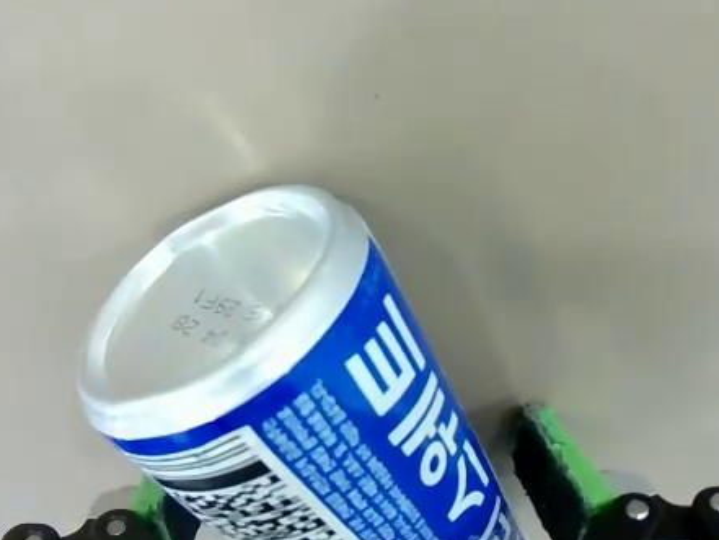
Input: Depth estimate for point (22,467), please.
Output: Looks like 17.3 cm.
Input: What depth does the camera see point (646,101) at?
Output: Roughly 9.3 cm from the viewpoint.
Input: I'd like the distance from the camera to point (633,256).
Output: Around 11.3 cm.
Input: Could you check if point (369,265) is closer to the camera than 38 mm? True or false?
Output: false
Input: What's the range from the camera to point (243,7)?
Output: It's about 8.7 cm away.
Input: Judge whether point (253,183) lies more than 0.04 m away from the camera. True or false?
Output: true
